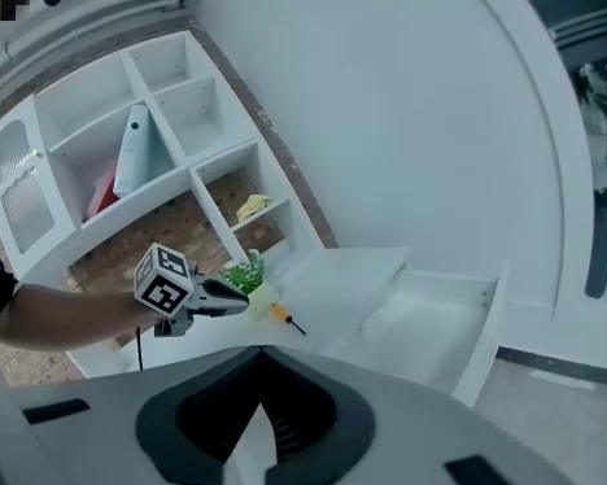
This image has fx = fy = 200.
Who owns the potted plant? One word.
Unknown
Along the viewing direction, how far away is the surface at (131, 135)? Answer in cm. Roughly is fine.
43
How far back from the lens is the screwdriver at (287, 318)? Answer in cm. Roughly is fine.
43
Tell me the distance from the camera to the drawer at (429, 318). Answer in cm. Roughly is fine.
40
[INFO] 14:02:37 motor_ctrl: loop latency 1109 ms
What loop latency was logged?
The logged loop latency was 1109 ms.
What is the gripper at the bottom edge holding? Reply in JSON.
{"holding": null}
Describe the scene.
A white shelving unit with open compartments stands against a plain, pale wall, seen at a tilt. An arm reaches in from the left with a second gripper that has a marker cube on it, near a potted plant and other items on a white surface. An open, white drawer is on the right.
